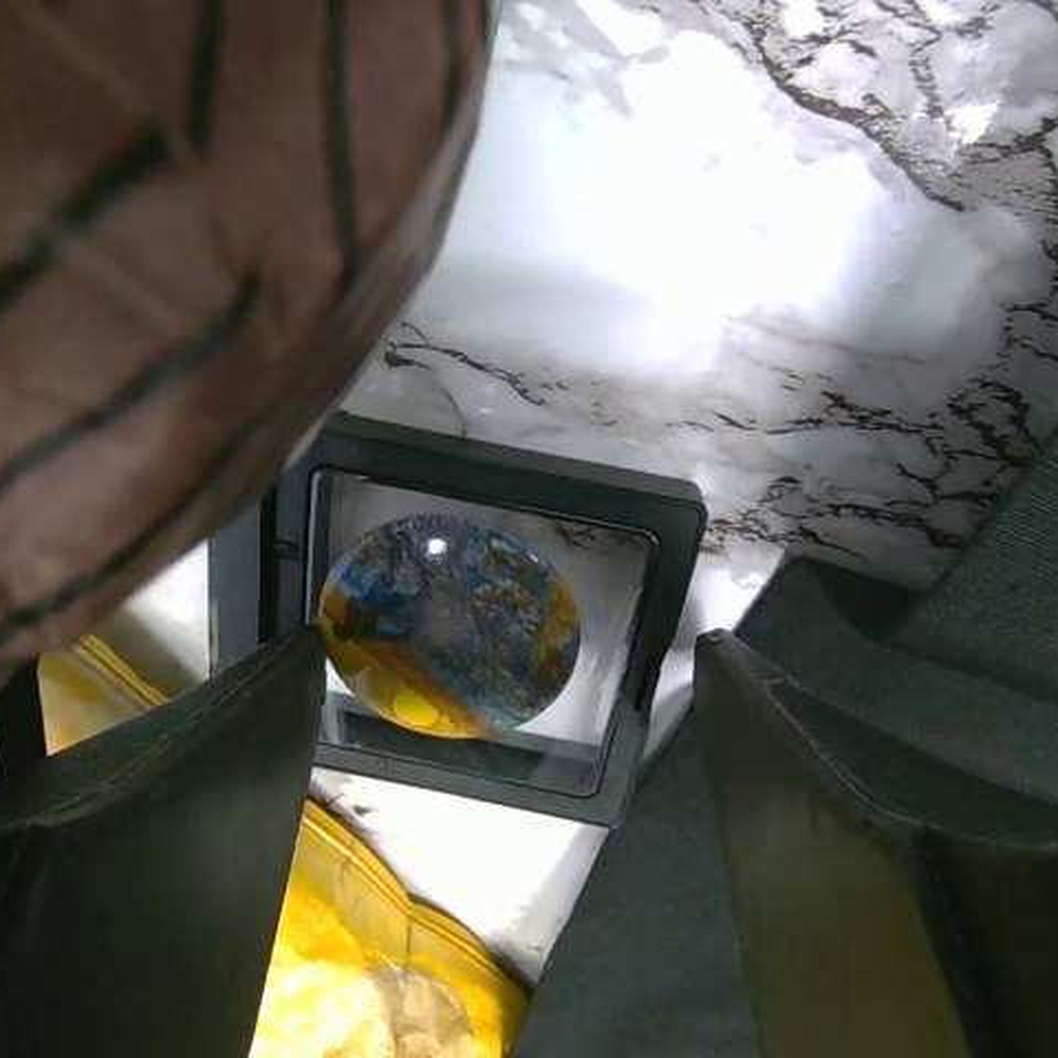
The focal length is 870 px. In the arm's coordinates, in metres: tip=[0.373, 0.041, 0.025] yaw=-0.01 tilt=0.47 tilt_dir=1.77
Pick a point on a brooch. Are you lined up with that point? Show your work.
Brooch: at (452, 624)
Going straight down, the gripper lands at: (506, 648)
Gap right in the image ≈ -0.007 m
Gap up in the image ≈ 0.008 m
Image right, in the arm's axes = (cos(yaw), sin(yaw)) = (cos(-0.01), sin(-0.01)) = (1.000, -0.010)
Image up, in the arm's axes = (-sin(yaw), cos(yaw)) = (0.010, 1.000)
Move = gap right × image right + gap up × image up = -0.007 × (1.000, -0.010) + 0.008 × (0.010, 1.000) = (-0.007, 0.008) m
New position = tip + move = (0.373, 0.041) + (-0.007, 0.008) = (0.366, 0.049) m
Distance to move = √((-0.007)² + 0.008²) = 0.011 m
Lined up (within 0.02 m)? 0.011 < 0.02, so yes
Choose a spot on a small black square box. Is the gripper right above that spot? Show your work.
Small black square box: at (651, 660)
Going straight down, the gripper lands at: (506, 648)
Gap right in the image ≈ 0.025 m
Gap up in the image ≈ -0.004 m
Image right, in the arm's axes = (cos(yaw), sin(yaw)) = (cos(-0.01), sin(-0.01)) = (1.000, -0.010)
Image up, in the arm's axes = (-sin(yaw), cos(yaw)) = (0.010, 1.000)
Move = gap right × image right + gap up × image up = 0.025 × (1.000, -0.010) + (-0.004) × (0.010, 1.000) = (0.025, -0.004) m
New position = tip + move = (0.373, 0.041) + (0.025, -0.004) = (0.398, 0.037) m
Distance to move = √(0.025² + (-0.004)²) = 0.025 m
Lined up (within 0.02 m)? 0.025 ≥ 0.02, so no
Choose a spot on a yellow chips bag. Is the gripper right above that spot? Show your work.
Yellow chips bag: at (364, 970)
Going straight down, the gripper lands at: (506, 648)
Gap right in the image ≈ -0.027 m
Gap up in the image ≈ -0.069 m
Image right, in the arm's axes = (cos(yaw), sin(yaw)) = (cos(-0.01), sin(-0.01)) = (1.000, -0.010)
Image up, in the arm's axes = (-sin(yaw), cos(yaw)) = (0.010, 1.000)
Move = gap right × image right + gap up × image up = -0.027 × (1.000, -0.010) + (-0.069) × (0.010, 1.000) = (-0.028, -0.069) m
New position = tip + move = (0.373, 0.041) + (-0.028, -0.069) = (0.345, -0.028) m
Distance to move = √((-0.028)² + (-0.069)²) = 0.074 m
Lined up (within 0.02 m)? 0.074 ≥ 0.02, so no
